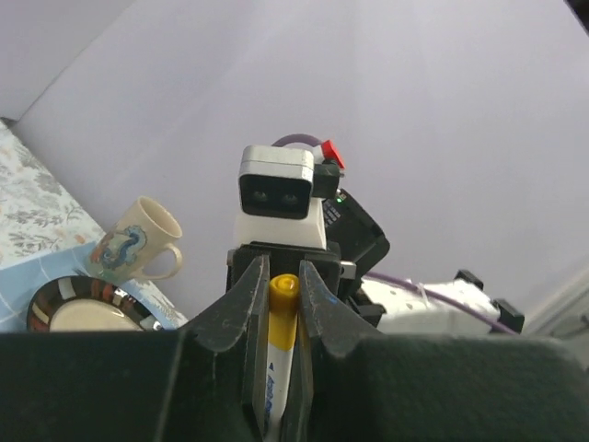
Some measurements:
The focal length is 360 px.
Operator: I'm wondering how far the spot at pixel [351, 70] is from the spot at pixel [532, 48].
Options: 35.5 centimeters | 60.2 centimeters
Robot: 35.5 centimeters
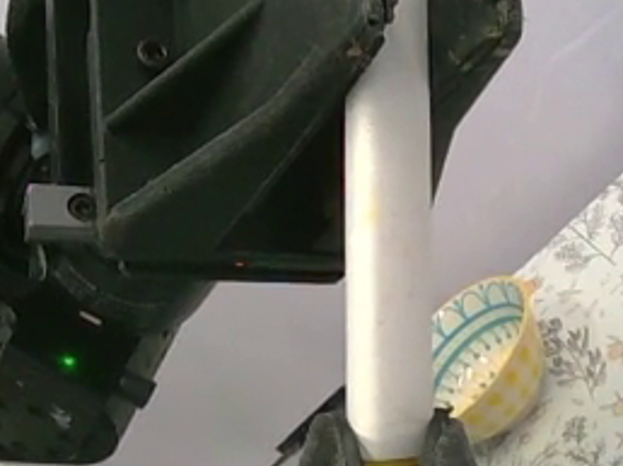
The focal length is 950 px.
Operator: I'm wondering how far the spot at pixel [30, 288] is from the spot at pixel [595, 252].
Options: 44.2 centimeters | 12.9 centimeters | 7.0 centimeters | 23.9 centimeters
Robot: 44.2 centimeters
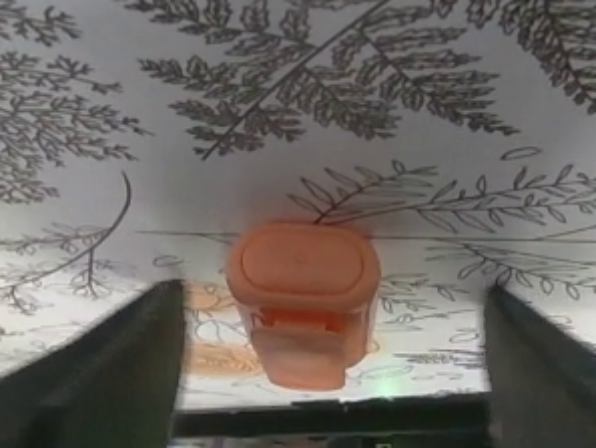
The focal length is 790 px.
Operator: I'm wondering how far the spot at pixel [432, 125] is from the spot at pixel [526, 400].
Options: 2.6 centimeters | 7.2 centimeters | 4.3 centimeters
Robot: 4.3 centimeters
